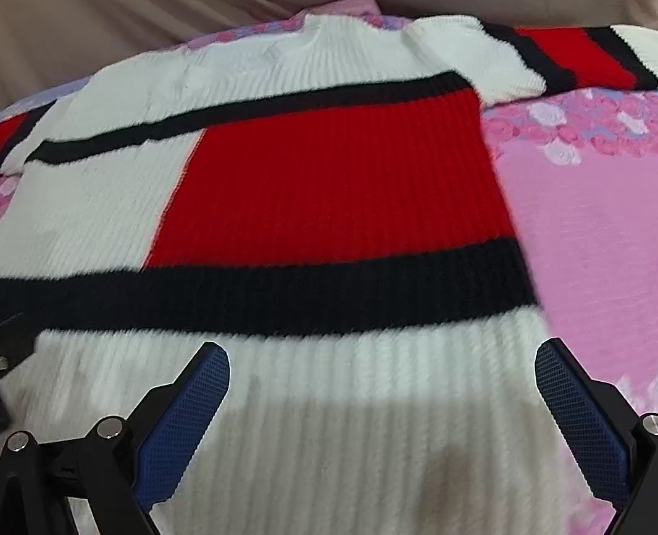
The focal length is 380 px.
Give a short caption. Color-block sweater laid flat before a gripper
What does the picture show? A white knit sweater with red and dark blocks and stripes lies spread out on pink fabric with a floral border, with gripper fingers in the foreground.
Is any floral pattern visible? Yes, the pink fabric has a floral border.
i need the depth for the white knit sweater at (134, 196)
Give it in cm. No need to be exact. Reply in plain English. 25 cm from the camera.
